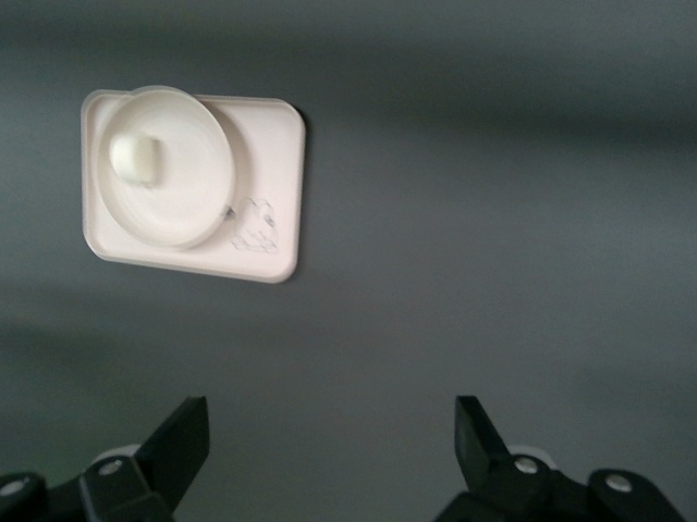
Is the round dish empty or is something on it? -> Something is on it
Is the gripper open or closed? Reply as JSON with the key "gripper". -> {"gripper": "open"}
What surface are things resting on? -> They are resting on a plain, dark grey-green surface.
Please tell me the depth of the tray located at (272, 162) as seen from the camera. Answer in mm. Answer in a sentence. -> The tray located at (272, 162) sits about 523 millimetres away.
Relative to the camera, is the plate located at (196, 185) nearer than the spot at pixel (679, 273)? (yes/no) -> No.
